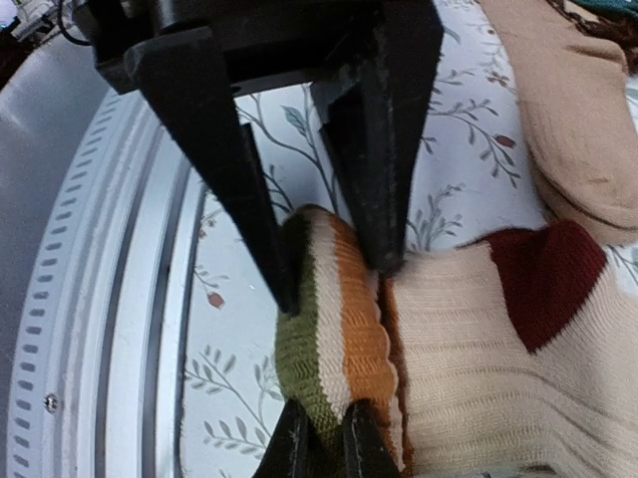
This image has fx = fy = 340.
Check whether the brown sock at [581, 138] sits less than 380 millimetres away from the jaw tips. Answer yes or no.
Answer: Yes
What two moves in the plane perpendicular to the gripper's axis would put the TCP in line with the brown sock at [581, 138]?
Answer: 131 millimetres right and 76 millimetres up
